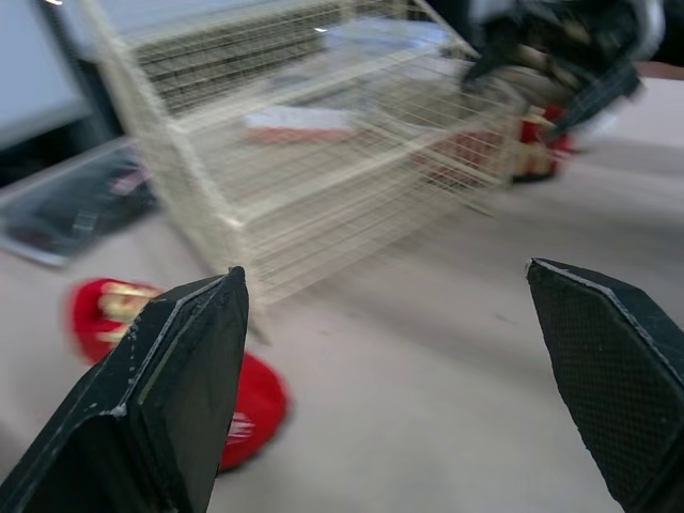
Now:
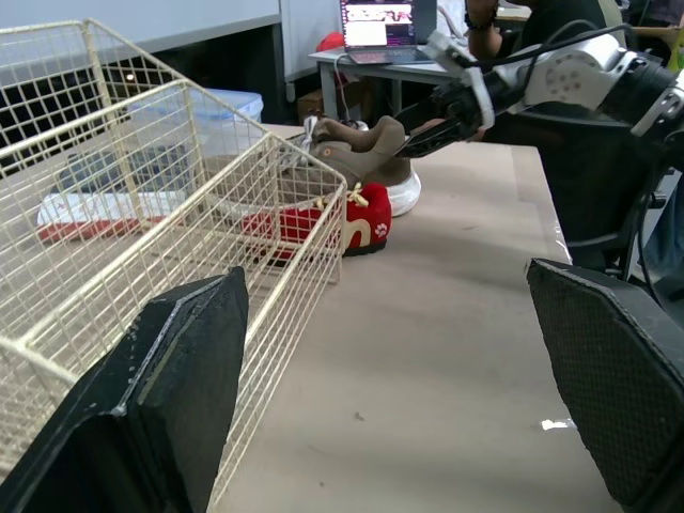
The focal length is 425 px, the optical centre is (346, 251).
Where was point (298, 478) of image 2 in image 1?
[425, 348]
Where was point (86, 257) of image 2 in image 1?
[268, 156]
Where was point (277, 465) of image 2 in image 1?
[407, 334]
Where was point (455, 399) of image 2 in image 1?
hidden
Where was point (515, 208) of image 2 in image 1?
out of view
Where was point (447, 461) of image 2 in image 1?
hidden
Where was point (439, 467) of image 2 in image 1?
hidden
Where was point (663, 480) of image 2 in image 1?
on the gripper
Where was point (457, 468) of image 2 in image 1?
hidden
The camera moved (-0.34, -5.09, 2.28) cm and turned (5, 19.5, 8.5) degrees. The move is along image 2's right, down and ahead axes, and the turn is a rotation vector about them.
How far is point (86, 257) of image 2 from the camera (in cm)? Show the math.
Match in image 1: (268, 156)
Lens distortion: small
Corrected for the turn = (268, 156) rotated by (-5, -19.5, -8.5) degrees = (92, 210)
Disparity in y = 210 - 257 = -47 px
Pixels from centre = 210 - 251 = -41 px
Depth = (focal length * move down - pixels from centre * move ahead) / disparity = (425 * (-5.09) - (-41) * 2.28) / (-47) = (-2163.25 - (-93.48)) / (-47) = -2069.77 / (-47) = 44.0 cm
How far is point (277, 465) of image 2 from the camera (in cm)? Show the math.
Match in image 1: (407, 334)
Lens distortion: small
Corrected for the turn = (407, 334) rotated by (-5, -19.5, -8.5) degrees = (276, 375)
Disparity in y = 375 - 465 = -90 px
Pixels from centre = 375 - 251 = 124 px
Depth = (focal length * move down - pixels from centre * move ahead) / disparity = (425 * (-5.09) - 124 * 2.28) / (-90) = (-2163.25 - 282.72) / (-90) = -2445.97 / (-90) = 27.2 cm
